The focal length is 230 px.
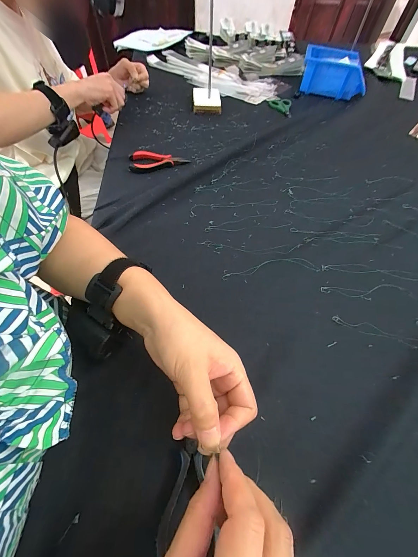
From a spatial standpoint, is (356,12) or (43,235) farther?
(356,12)

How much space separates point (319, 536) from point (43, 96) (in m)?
0.698

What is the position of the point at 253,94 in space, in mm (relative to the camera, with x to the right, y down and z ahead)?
(122, -507, 648)

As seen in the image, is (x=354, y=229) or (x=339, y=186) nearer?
(x=354, y=229)

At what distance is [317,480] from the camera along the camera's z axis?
0.752 ft

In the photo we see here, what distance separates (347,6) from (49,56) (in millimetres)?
1920

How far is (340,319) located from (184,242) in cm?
25.4

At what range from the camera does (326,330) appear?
314 mm

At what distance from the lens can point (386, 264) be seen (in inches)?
14.78

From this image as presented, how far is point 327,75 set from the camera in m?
0.653

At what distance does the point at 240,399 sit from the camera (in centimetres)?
19.7

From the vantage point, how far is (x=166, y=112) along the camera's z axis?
0.588 metres

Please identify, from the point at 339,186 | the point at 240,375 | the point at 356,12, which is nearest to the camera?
the point at 240,375

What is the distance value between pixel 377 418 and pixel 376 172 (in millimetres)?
486

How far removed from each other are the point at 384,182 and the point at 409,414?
44.0 centimetres

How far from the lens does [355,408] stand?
26.0cm

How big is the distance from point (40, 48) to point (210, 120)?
0.454m

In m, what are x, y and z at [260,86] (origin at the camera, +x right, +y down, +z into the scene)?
(0.150, -0.554, 0.677)

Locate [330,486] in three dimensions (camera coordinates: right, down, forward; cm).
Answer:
(11.7, 20.0, 22.5)

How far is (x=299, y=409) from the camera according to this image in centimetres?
26.3

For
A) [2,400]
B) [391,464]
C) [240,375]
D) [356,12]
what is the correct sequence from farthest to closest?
[356,12] > [391,464] > [240,375] > [2,400]

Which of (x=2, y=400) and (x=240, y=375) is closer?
(x=2, y=400)

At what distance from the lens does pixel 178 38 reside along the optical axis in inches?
32.46
